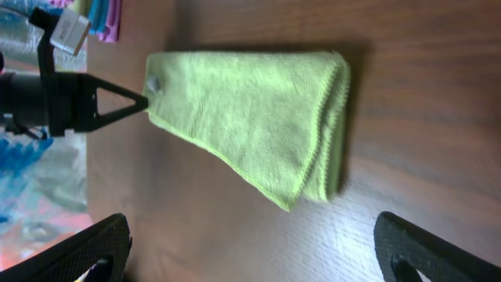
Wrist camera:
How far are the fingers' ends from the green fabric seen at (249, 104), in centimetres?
Roughly 13.5 centimetres.

